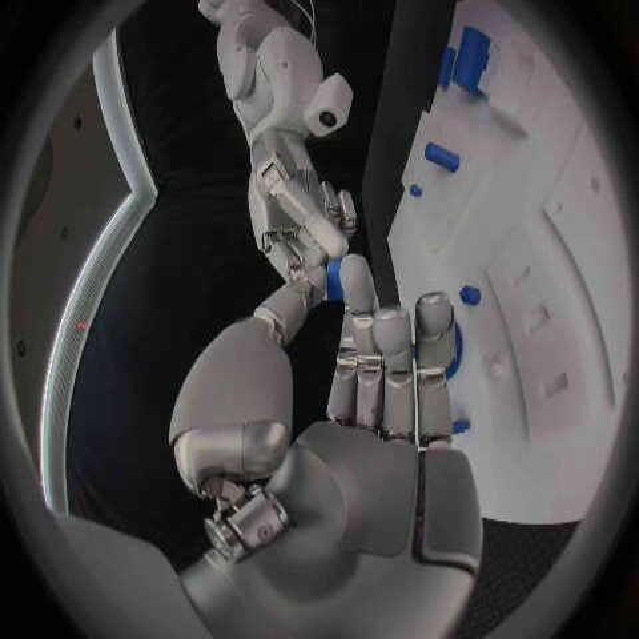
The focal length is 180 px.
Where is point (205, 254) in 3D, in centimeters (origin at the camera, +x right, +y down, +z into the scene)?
(-64.9, -28.7, 86.0)

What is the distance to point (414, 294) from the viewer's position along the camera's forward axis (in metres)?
0.255

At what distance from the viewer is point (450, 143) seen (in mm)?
132

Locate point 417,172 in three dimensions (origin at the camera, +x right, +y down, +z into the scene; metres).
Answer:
(0.136, -0.170, 0.208)

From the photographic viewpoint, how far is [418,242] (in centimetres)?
24.1

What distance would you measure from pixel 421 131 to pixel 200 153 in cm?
149.6

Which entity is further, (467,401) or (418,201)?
(418,201)

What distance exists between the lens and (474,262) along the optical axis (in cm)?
13.4

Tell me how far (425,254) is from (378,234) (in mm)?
238

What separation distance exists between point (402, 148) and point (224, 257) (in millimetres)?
890

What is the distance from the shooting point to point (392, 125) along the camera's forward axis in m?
0.311

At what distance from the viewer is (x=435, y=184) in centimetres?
17.1

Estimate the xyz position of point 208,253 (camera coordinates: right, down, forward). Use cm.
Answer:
(-63.3, -29.3, 86.4)

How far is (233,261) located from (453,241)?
36.36 inches

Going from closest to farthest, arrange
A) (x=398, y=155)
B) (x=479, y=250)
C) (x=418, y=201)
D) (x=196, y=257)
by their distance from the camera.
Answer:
(x=479, y=250) < (x=418, y=201) < (x=398, y=155) < (x=196, y=257)

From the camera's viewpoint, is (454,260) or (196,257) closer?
(454,260)

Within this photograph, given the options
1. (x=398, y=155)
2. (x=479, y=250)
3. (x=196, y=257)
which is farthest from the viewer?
(x=196, y=257)

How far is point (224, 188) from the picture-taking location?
1111 millimetres

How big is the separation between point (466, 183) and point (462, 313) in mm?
105

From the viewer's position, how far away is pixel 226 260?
0.849 metres

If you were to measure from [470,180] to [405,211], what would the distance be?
0.166 metres

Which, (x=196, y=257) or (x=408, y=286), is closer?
(x=408, y=286)

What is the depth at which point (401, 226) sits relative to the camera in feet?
0.973
